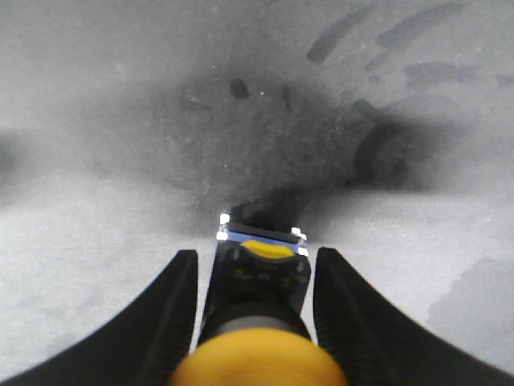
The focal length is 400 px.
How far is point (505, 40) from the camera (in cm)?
13.2
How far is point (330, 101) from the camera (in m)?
0.140
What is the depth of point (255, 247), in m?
0.114
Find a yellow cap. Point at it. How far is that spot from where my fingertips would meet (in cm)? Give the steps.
Where the fingertips would meet: pixel (256, 280), depth: about 12.0 cm
Yellow cap: pixel (250, 357), depth: about 7.6 cm
Forward = object depth - fingertip depth = 7.6 - 12.0 = -4.4 cm
Right of the fingertips: about -0.1 cm
Down from the fingertips: about 0.3 cm
Straight-line distance = sqrt(forward^2 + right^2 + down^2) = sqrt((-4.4)^2 + (-0.1)^2 + 0.3^2) = 4.4 cm
